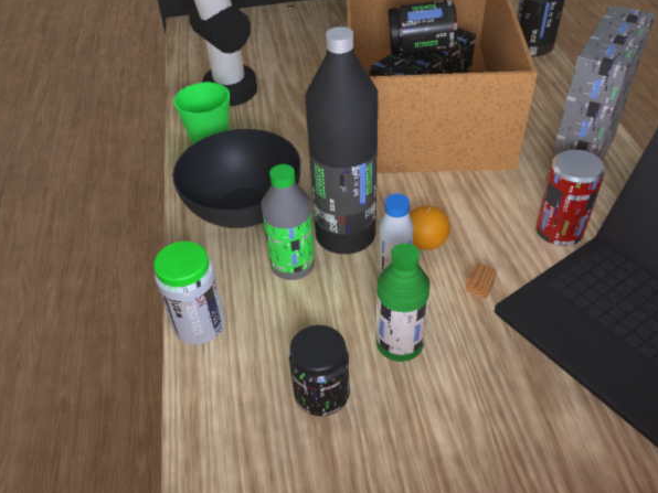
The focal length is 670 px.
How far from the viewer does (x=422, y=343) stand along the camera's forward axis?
0.810m

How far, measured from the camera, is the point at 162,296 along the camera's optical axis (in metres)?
0.784

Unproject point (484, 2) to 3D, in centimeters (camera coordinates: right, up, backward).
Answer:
(28.5, 44.9, -125.3)

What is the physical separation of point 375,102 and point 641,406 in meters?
0.456

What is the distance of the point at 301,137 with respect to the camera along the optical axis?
113.8 cm

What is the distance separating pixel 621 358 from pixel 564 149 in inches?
13.02

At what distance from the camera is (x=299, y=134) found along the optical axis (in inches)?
45.06

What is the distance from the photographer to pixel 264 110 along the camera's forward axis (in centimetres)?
119.7

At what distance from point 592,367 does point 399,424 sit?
9.30 inches

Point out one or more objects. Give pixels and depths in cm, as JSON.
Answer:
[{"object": "can", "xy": [570, 196], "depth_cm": 86.9}, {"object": "jar", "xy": [319, 370], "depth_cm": 69.6}, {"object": "bottle", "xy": [288, 225], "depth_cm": 83.8}]

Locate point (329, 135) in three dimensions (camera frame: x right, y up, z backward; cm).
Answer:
(0.0, 13.3, -79.9)

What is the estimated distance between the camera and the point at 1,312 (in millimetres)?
1963

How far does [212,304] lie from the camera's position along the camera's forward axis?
31.67 inches

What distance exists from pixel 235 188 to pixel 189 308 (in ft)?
1.016

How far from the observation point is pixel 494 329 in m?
0.842
